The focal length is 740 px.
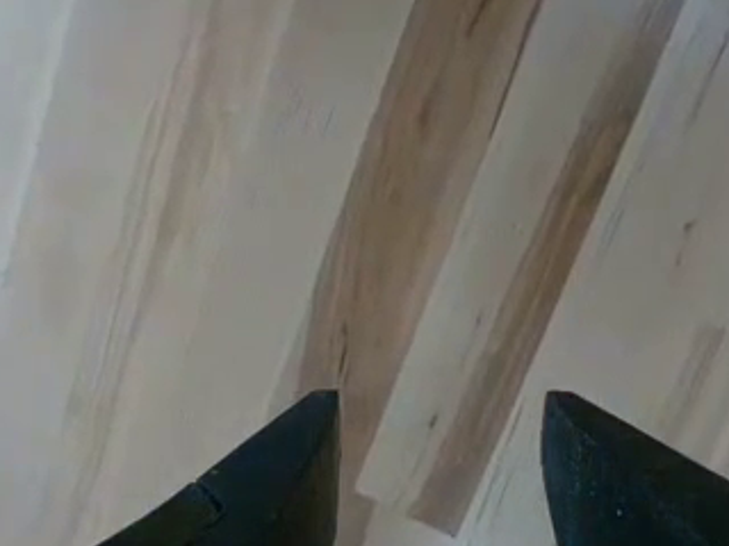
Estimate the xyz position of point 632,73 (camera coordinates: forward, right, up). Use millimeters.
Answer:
(252, 92, 68)

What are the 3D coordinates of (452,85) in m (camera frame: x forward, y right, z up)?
(0.269, 0.032, 0.068)

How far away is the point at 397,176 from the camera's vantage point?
0.28 meters

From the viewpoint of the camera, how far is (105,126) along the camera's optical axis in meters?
0.31

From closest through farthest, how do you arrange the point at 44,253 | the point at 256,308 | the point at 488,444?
the point at 488,444, the point at 256,308, the point at 44,253

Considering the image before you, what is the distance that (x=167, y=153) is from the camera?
0.30 meters

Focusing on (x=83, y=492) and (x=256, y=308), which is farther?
(x=83, y=492)

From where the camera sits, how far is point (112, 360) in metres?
0.32

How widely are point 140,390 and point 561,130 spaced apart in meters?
0.20

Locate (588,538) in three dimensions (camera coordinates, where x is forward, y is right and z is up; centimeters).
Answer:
(8.7, 2.7, -3.2)

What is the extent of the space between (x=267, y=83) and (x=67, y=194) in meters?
0.10

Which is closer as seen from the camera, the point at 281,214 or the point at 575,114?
the point at 575,114

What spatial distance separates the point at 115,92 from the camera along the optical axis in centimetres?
30.5

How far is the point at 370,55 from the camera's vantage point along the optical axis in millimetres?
276

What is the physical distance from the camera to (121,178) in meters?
0.31

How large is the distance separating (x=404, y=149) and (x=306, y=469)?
0.21 metres

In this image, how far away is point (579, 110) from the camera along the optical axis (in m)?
0.26

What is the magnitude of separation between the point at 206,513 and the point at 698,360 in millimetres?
228

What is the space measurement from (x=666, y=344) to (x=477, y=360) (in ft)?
0.22

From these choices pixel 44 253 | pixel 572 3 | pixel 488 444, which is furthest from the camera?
pixel 44 253

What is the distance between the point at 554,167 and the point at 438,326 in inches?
2.84

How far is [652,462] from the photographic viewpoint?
8.0 cm
